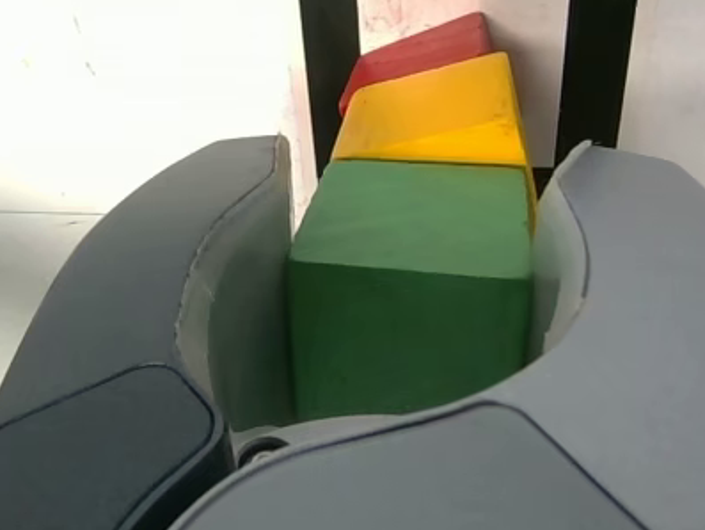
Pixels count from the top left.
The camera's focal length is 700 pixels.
Judge whether the point at (57, 208) lies more than 10 centimeters away from the camera.
A: No
B: Yes
Answer: B
Give me the direct distance from the point at (563, 150) to the point at (57, 208).
A: 19.2 centimeters
B: 78.4 centimeters
C: 38.8 centimeters
D: 158.4 centimeters
Answer: A
Depth of the point at (91, 495) from the viewer?
A: 2.7 centimeters
B: 4.1 centimeters
C: 1.8 centimeters
D: 6.3 centimeters
Answer: D
The point at (668, 20) is how far from the camera?
A: 34.1 centimeters
B: 19.9 centimeters
C: 99.3 centimeters
D: 58.2 centimeters
Answer: B
Give the range difference of the point at (657, 132) relative to the point at (482, 112).
A: 7.5 centimeters
B: 3.8 centimeters
C: 1.9 centimeters
D: 1.0 centimeters
Answer: A
